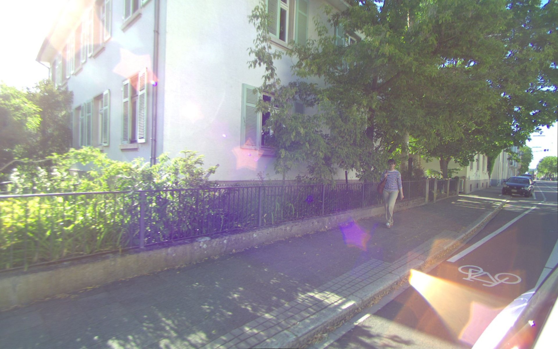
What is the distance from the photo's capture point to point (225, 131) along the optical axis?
769 centimetres

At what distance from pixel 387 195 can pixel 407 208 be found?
3.89m

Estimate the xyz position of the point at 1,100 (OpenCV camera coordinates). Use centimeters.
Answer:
(-688, -172, 726)

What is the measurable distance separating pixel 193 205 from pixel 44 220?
1.76 meters

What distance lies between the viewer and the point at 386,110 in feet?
27.0

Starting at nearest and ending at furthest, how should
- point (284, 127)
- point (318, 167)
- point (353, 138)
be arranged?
1. point (284, 127)
2. point (318, 167)
3. point (353, 138)

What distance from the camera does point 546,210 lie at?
12.3m

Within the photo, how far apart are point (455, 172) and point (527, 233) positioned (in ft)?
55.9

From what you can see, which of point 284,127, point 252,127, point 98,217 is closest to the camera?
point 98,217

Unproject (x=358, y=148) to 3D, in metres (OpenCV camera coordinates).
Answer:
(2.29, -0.59, 7.93)

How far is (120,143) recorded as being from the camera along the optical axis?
8362mm

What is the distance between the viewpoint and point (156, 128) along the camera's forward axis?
6.68 meters

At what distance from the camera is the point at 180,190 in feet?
13.7

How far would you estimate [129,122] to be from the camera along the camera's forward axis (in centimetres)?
844

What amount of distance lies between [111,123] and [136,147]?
2.40 m

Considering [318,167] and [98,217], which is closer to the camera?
[98,217]

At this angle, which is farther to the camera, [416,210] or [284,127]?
[416,210]

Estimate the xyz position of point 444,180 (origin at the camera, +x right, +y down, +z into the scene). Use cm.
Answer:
(947, 51, 1613)

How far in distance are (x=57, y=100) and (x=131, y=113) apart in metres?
7.71

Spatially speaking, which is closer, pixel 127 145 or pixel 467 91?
pixel 467 91

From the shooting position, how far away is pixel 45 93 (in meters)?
12.3

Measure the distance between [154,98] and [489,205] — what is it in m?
14.6

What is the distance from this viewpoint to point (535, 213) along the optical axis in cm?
1131
